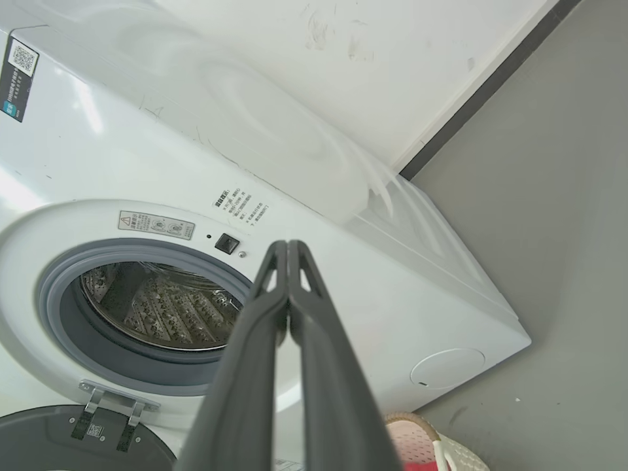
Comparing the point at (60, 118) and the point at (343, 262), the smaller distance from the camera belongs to the point at (60, 118).
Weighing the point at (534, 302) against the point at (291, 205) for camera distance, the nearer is the point at (291, 205).
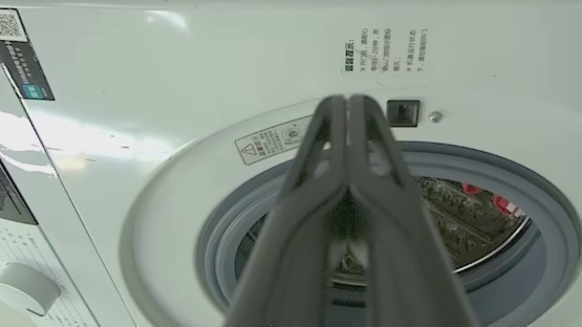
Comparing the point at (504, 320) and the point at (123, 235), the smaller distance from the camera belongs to the point at (123, 235).
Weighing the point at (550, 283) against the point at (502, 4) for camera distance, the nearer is the point at (502, 4).
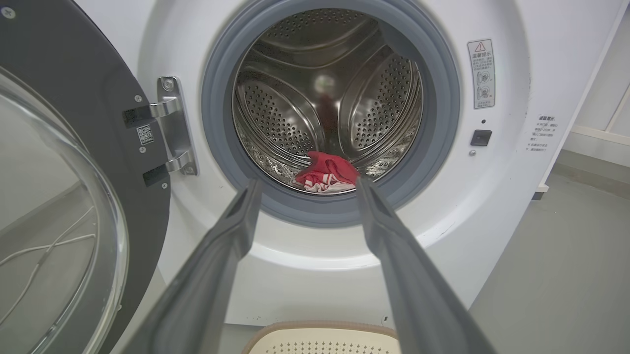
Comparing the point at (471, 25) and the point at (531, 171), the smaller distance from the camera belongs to the point at (471, 25).
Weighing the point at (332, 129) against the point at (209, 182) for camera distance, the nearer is the point at (209, 182).
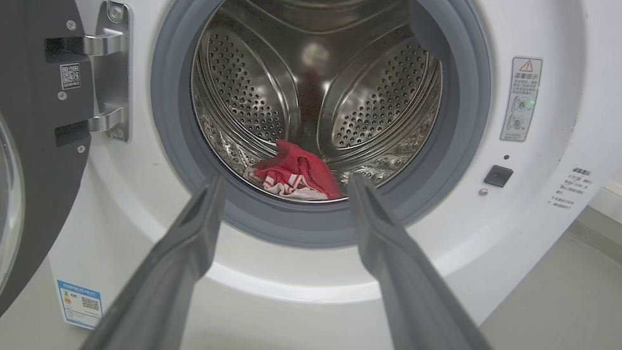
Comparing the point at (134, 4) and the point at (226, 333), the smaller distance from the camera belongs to the point at (134, 4).
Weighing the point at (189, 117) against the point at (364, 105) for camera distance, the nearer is the point at (189, 117).
